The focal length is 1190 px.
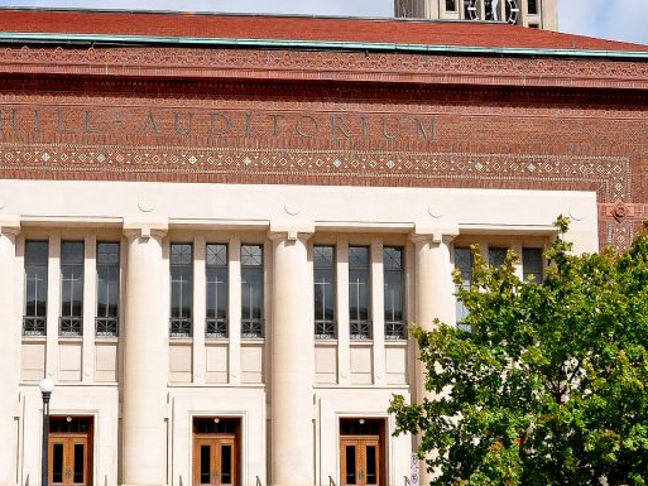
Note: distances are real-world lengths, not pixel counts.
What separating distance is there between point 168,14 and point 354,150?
13759 millimetres

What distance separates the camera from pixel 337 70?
4430cm

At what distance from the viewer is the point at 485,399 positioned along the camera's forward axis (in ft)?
58.7

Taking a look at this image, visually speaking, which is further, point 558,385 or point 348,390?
point 348,390

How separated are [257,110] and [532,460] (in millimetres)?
28085

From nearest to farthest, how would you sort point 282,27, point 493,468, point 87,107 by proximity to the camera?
point 493,468 → point 87,107 → point 282,27

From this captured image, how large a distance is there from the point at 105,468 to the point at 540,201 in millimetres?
18769

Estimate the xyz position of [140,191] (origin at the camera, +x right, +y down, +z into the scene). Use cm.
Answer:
(-661, -188, 4258)

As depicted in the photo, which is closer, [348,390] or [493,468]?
[493,468]

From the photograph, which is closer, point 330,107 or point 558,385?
point 558,385

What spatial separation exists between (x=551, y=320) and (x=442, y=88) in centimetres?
2810

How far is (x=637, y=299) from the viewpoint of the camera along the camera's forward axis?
57.7 feet

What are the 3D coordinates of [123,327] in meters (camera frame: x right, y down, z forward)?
(-7.34, 3.10, 43.09)

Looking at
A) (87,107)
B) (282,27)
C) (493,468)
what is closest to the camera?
(493,468)

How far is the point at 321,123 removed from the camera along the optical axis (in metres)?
44.3

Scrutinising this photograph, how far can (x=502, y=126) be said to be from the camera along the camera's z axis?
4551 cm

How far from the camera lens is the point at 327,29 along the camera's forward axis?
51.4 metres

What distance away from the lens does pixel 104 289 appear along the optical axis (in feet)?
143

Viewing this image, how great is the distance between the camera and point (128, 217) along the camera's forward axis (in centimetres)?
4229

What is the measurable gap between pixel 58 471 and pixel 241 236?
432 inches

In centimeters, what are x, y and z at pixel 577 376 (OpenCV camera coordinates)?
(378, 200, 1828)

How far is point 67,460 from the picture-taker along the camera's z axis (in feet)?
141

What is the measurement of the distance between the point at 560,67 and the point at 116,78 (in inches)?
656
